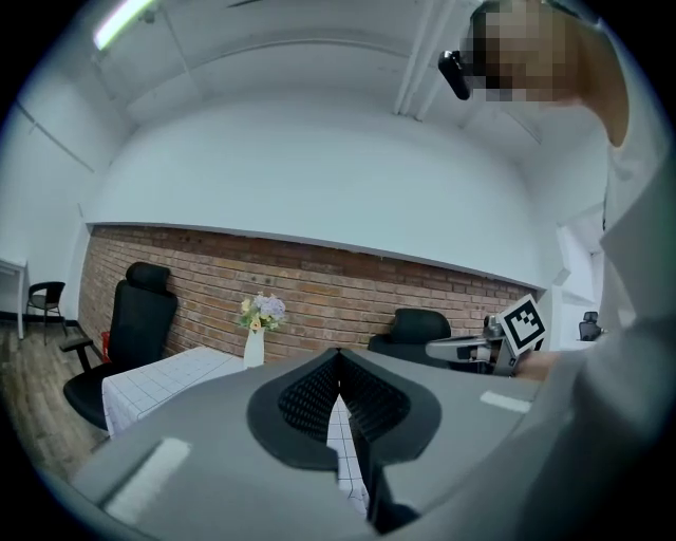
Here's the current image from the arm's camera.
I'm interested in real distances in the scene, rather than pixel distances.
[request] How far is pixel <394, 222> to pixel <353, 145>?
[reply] 23.9 inches
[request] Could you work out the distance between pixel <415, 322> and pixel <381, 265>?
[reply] 14.0 inches
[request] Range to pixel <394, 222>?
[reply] 31.4 inches
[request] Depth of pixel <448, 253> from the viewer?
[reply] 31.4 inches
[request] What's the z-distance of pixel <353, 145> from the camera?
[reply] 34.9 inches
